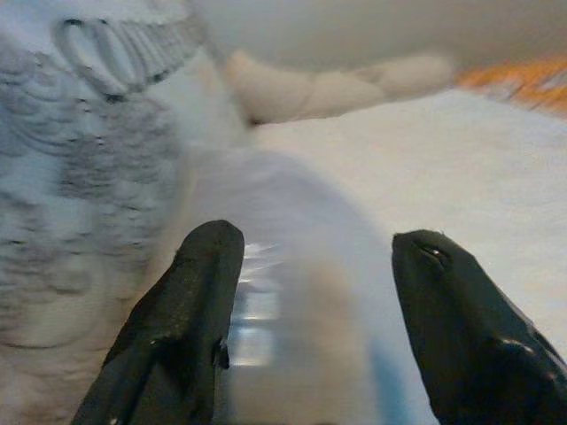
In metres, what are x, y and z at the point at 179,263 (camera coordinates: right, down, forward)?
(-0.023, 0.011, 0.077)

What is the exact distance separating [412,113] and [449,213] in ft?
1.55

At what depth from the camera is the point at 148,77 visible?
28.1 cm

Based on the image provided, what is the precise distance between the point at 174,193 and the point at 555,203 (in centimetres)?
54.1

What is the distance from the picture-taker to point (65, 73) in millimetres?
181

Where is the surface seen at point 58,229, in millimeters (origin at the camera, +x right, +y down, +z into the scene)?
(-90, 7, 140)

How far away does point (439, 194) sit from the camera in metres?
0.58

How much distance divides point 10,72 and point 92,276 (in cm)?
9.3

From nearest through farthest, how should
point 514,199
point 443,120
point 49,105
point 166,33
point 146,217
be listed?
1. point 49,105
2. point 146,217
3. point 166,33
4. point 514,199
5. point 443,120

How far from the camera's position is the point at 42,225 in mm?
134

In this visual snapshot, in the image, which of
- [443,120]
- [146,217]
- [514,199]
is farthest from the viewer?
[443,120]

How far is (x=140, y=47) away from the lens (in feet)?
0.96

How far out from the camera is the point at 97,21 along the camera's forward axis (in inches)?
9.51

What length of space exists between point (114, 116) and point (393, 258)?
18.1 centimetres

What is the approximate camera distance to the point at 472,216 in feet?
1.69

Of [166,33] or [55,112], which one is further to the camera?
[166,33]

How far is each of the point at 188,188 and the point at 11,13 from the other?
12.7 cm

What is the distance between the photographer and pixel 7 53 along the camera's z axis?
152mm

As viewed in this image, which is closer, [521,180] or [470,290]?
[470,290]

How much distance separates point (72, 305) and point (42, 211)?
39 millimetres

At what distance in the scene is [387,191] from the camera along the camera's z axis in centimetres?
61.3

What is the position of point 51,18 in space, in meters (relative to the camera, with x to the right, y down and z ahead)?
(-0.130, -0.108, 0.196)

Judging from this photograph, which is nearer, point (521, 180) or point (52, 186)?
point (52, 186)
